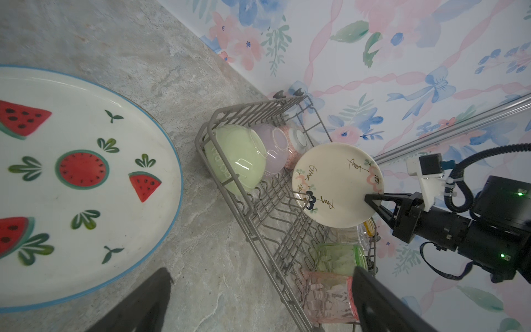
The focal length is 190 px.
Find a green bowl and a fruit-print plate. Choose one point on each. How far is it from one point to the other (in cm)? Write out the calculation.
Green bowl: pixel (238, 140), depth ≈ 26.6 cm
Fruit-print plate: pixel (91, 189), depth ≈ 18.2 cm
Difference across the image ≈ 14.7 cm
Depth difference = 26.6 − 18.2 = 8.4 cm
Distance = √(difference across the image² + depth difference²) = √(14.7² + 8.4²) = 16.9 cm
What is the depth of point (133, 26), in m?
0.316
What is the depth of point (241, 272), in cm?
29.8
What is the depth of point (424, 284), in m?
0.640
